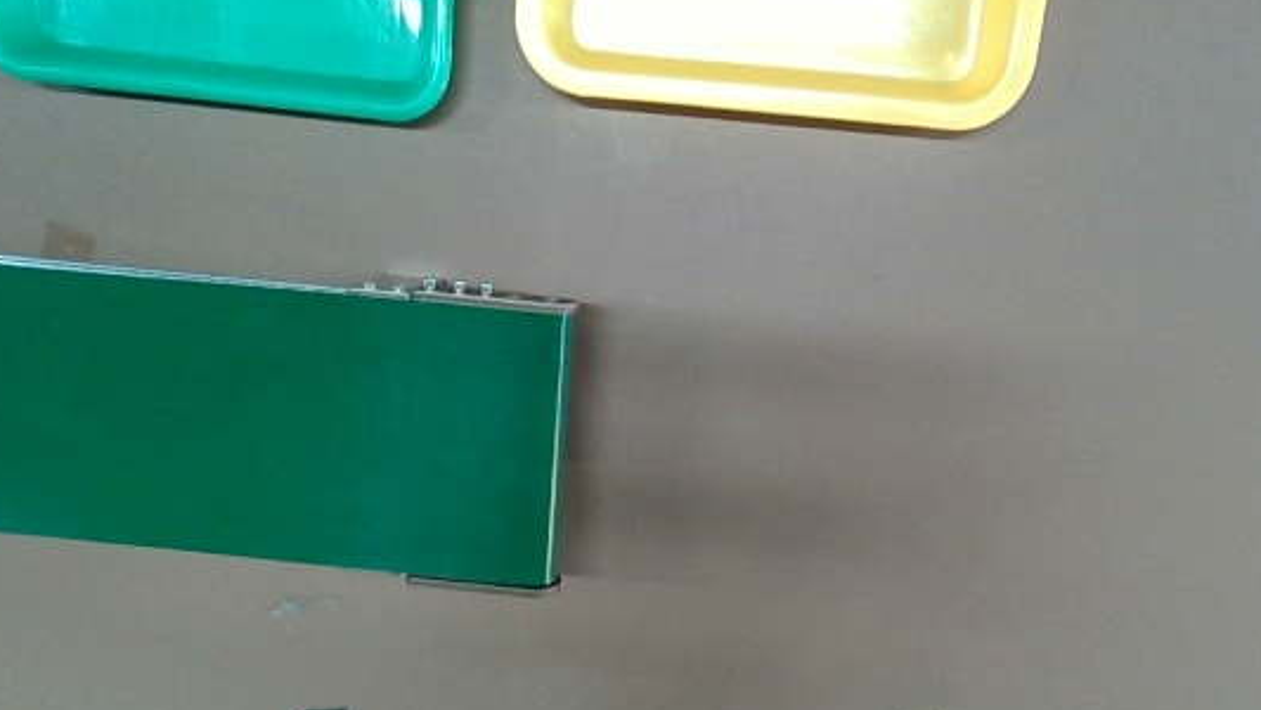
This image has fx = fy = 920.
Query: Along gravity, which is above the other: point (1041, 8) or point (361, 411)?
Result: point (361, 411)
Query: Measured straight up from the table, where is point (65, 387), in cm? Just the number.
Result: 7.1
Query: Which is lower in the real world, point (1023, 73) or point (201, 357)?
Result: point (1023, 73)
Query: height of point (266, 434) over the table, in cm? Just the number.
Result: 7.0
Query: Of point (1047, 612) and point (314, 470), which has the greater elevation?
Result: point (314, 470)
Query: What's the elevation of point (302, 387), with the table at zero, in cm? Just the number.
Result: 6.8
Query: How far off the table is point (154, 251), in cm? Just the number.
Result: 0.0
